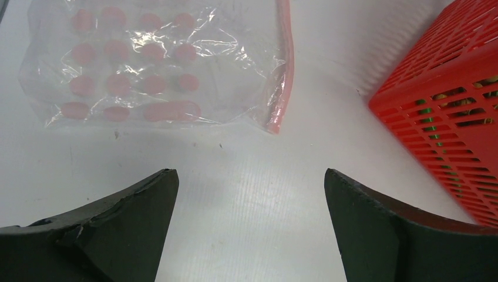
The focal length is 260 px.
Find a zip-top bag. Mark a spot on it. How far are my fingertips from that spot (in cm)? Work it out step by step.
Where the fingertips would meet: at (247, 175), depth ~ 14.9 cm
Zip-top bag: at (147, 64), depth ~ 34.3 cm
Ahead = object depth - fingertip depth = 34.3 - 14.9 = 19.4 cm
Right of the fingertips ~ -13.6 cm
Down from the fingertips ~ -12.4 cm
Straight-line distance = sqrt(ahead**2 + right**2 + down**2) = sqrt(19.4**2 + (-13.6)**2 + (-12.4)**2) = 26.7 cm
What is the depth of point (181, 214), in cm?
33.9
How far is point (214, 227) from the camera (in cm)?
34.7
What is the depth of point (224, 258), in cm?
34.7
